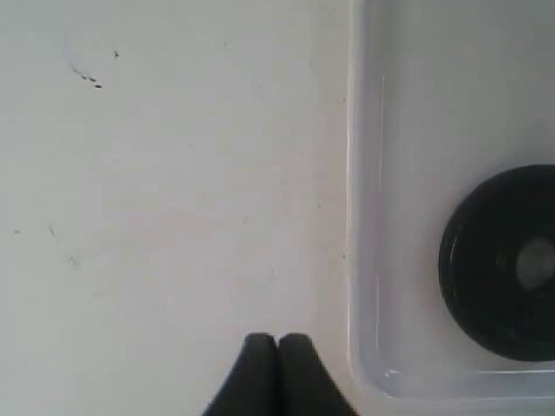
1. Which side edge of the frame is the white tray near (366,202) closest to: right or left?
Right
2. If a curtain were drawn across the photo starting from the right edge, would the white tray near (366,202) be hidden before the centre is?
Yes
